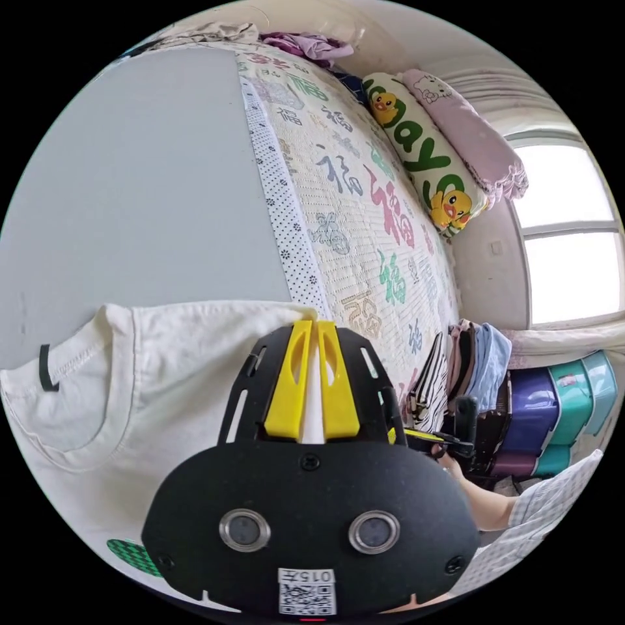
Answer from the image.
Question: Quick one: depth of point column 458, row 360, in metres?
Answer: Around 0.537 m.

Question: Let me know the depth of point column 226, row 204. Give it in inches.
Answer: Depth: 5.3 in.

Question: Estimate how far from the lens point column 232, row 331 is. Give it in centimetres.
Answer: Roughly 12.8 cm from the viewpoint.

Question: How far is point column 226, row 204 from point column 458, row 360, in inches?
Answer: Around 30.5 in.

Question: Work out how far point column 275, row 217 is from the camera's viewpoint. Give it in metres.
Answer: 0.167 m from the camera.

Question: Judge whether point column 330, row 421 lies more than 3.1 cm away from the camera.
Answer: yep

